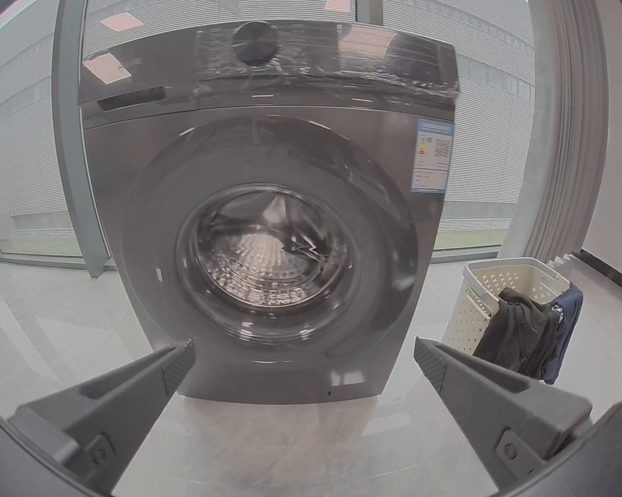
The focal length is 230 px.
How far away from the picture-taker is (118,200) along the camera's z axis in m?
0.295

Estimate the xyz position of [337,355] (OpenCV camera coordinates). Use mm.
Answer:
(59, 234, 486)

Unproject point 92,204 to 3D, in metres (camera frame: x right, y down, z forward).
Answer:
(-1.200, -0.217, 0.941)

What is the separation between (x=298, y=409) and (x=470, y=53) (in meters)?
1.727

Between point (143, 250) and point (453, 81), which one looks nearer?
point (453, 81)

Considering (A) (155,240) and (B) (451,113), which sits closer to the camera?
(B) (451,113)

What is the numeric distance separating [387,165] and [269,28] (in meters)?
0.243

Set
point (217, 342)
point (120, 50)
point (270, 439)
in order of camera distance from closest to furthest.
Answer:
point (120, 50)
point (217, 342)
point (270, 439)

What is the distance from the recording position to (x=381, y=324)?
0.456 meters

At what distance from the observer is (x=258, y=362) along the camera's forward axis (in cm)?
47.9

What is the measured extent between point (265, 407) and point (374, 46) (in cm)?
81.8

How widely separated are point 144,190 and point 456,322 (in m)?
0.853

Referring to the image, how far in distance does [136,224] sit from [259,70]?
297 mm

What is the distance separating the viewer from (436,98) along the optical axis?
263 mm

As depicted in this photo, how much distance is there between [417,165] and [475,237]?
1432 millimetres

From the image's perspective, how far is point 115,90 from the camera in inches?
8.24

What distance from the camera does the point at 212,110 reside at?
0.824 feet

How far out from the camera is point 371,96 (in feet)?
0.851

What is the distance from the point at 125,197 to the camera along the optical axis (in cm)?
29.3

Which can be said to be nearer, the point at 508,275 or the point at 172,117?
the point at 172,117

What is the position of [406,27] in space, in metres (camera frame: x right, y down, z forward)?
(0.466, -1.015, 0.751)

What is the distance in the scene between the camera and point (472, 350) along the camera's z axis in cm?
55.5

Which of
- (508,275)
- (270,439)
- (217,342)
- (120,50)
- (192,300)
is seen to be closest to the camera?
(120,50)
